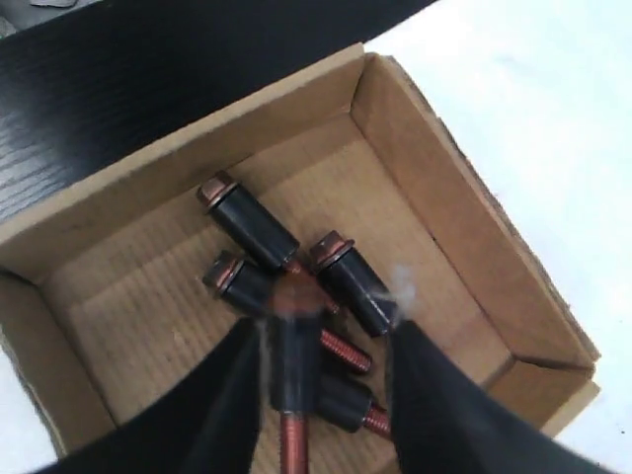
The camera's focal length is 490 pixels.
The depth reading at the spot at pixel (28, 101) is 19.8 centimetres.
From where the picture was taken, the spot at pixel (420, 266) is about 21.5 centimetres away.
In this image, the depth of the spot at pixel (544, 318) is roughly 18.6 centimetres.
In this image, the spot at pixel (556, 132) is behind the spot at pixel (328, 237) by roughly 4.7 centimetres.
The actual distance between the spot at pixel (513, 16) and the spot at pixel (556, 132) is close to 6.6 centimetres.
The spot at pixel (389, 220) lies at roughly 21.6 centimetres from the camera.
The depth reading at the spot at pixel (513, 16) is 25.7 centimetres.
